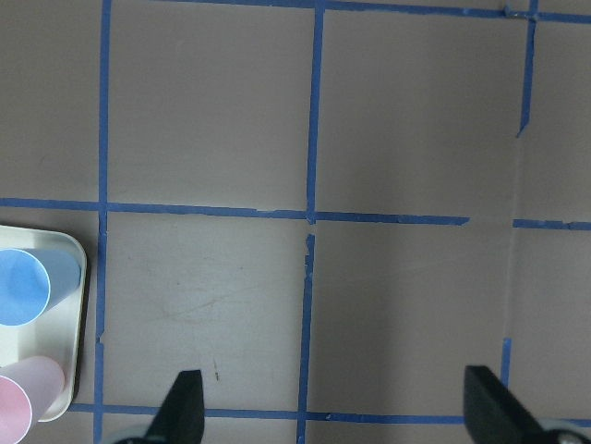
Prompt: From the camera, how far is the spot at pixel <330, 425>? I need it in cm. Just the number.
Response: 50.9

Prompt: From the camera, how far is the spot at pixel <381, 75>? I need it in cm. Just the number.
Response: 49.1

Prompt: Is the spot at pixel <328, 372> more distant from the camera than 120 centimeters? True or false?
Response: False

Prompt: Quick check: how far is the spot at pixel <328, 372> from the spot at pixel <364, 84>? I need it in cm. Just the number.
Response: 33.7

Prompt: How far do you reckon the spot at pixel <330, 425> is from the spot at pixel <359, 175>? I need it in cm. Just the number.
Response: 29.8

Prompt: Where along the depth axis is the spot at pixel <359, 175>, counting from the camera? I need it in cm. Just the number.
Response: 49.6

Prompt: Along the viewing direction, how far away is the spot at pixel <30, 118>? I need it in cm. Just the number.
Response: 48.5

